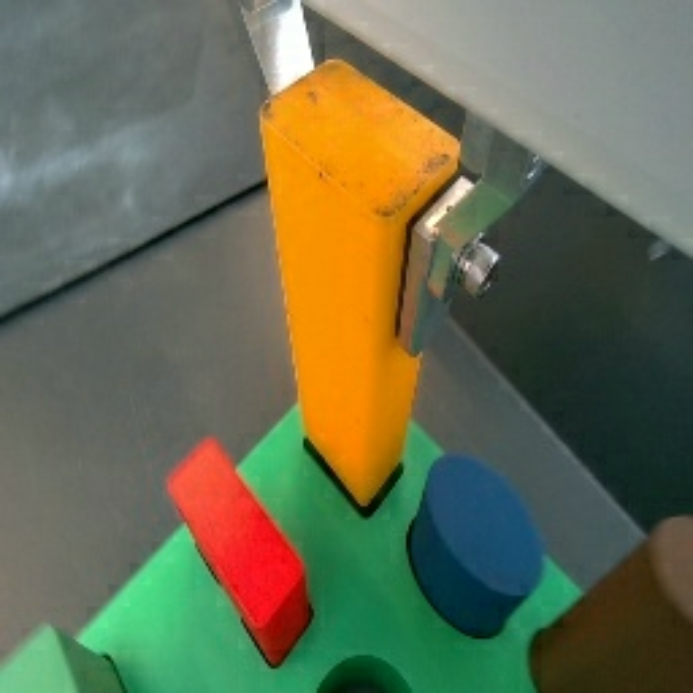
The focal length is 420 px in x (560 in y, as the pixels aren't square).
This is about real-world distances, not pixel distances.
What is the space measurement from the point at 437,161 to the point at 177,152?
37.0 centimetres

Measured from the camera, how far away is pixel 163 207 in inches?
15.97

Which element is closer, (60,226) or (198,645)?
(198,645)

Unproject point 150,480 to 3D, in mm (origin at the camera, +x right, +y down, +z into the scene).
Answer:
(-130, 69, 289)

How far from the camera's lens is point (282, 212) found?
0.448 feet

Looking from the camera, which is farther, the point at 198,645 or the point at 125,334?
the point at 125,334

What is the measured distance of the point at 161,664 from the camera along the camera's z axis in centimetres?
19.2

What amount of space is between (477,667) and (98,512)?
0.787 ft

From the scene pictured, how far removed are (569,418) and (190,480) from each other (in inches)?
10.03

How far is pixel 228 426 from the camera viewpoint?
1.016 feet

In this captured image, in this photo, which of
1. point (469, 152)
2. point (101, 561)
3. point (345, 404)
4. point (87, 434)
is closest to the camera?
point (469, 152)

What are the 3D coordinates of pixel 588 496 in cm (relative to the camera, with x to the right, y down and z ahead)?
(17.0, 7.7, 28.4)

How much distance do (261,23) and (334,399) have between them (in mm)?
108

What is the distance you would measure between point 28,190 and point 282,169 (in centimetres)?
35.3

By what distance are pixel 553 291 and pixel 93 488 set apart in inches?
13.03

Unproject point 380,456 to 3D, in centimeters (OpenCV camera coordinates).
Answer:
(1.9, 3.8, 19.6)

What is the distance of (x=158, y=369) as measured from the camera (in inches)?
13.16

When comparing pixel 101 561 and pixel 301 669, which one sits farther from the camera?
pixel 101 561

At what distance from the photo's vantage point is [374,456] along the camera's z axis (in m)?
0.19

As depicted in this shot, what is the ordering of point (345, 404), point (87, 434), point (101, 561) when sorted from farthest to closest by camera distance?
point (87, 434)
point (101, 561)
point (345, 404)

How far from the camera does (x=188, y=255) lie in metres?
0.40

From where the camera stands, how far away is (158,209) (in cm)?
40.4

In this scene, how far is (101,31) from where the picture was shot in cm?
38.9
